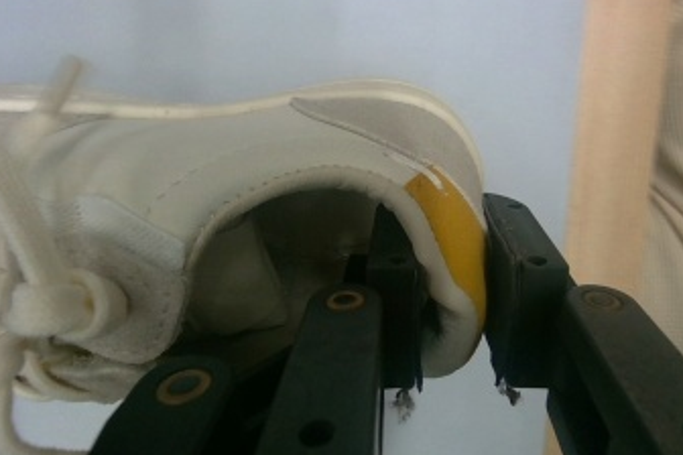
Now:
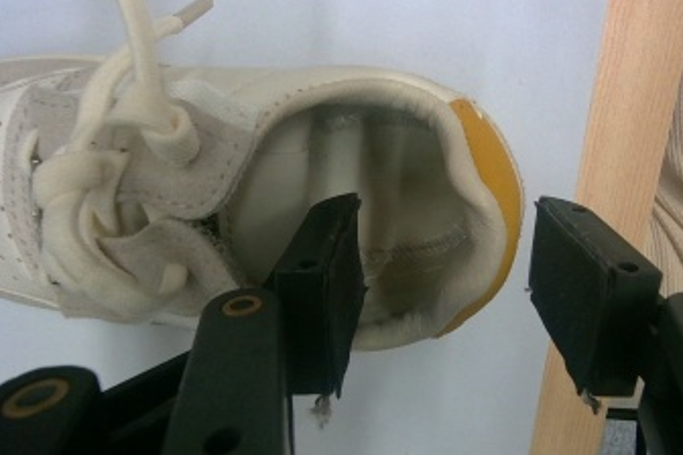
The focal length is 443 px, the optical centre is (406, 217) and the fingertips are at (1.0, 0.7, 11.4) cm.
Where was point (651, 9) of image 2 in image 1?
[628, 4]
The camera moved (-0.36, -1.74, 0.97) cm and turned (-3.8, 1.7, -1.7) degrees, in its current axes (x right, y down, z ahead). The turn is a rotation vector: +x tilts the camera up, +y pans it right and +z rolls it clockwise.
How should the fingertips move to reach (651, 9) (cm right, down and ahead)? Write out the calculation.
Same point in image 1: (628, 4)
Lens distortion: small
Corrected for the turn = (628, 4) rotated by (3.8, -1.7, 1.7) degrees = (626, -23)
Disparity in y = -23 - 9 = -32 px
Pixels from centre = -23 - 217 = -240 px
Depth = (focal length * move down - pixels from centre * move ahead) / disparity = (443 * (-1.74) - (-240) * 0.97) / (-32) = (-770.82 - (-232.8)) / (-32) = -538.02 / (-32) = 16.8 cm
Right of the camera ≈ 9.4 cm
Down from the camera ≈ -8.0 cm
Offset = (right, down, depth) - fingertips = (9.4, -8.0, 16.8) - (1.0, 0.7, 11.4) = (8.4, -8.7, 5.4) cm
Is that point where the fingertips would close? no
